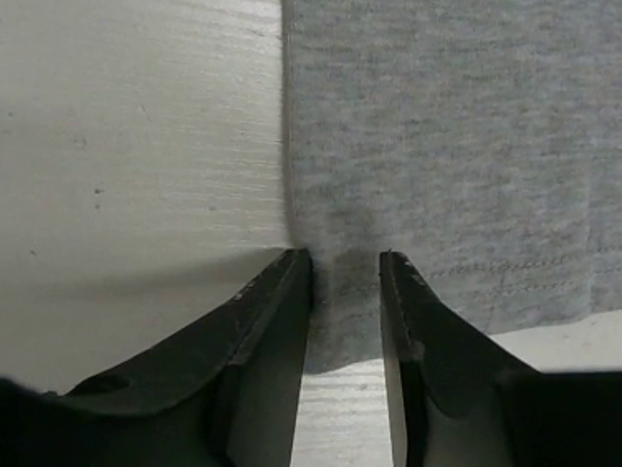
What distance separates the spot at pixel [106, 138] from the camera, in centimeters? Maybe 13.4 centimeters.
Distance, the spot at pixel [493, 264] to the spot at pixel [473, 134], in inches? About 1.4 inches apart.
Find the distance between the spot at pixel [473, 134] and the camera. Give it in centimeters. 15.7 centimeters.
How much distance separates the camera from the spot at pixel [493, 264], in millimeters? Around 167 millimeters.
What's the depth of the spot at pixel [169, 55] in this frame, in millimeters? Close to 133 millimeters.
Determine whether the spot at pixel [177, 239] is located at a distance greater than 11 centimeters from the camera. Yep
